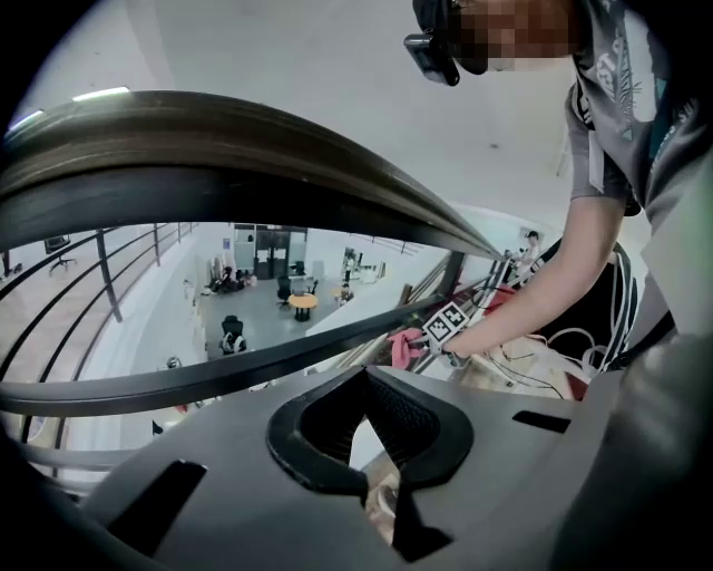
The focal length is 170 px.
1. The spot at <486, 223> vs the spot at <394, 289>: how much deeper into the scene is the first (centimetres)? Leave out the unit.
129
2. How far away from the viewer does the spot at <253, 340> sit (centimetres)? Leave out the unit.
431
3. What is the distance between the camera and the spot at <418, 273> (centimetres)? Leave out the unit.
369
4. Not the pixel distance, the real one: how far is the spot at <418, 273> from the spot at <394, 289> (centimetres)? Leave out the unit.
74
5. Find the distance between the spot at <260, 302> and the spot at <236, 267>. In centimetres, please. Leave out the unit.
228
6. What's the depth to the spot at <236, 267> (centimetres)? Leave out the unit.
659
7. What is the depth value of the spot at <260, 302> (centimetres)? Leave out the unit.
608
